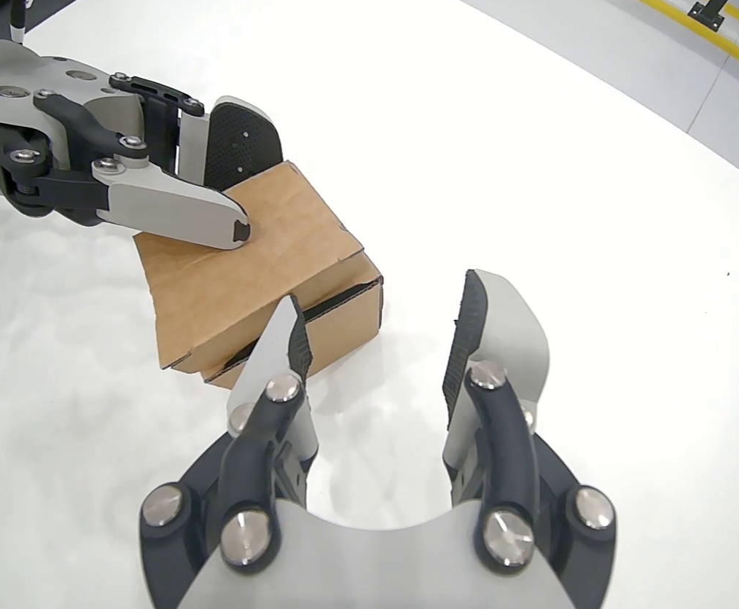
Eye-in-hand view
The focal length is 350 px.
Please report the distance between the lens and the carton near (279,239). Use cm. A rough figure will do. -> 15
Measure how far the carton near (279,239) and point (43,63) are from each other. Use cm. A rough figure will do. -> 13
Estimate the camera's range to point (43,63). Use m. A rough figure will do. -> 0.15
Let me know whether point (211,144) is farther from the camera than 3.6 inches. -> yes
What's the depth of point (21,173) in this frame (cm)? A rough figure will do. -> 12
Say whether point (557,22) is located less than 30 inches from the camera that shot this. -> no
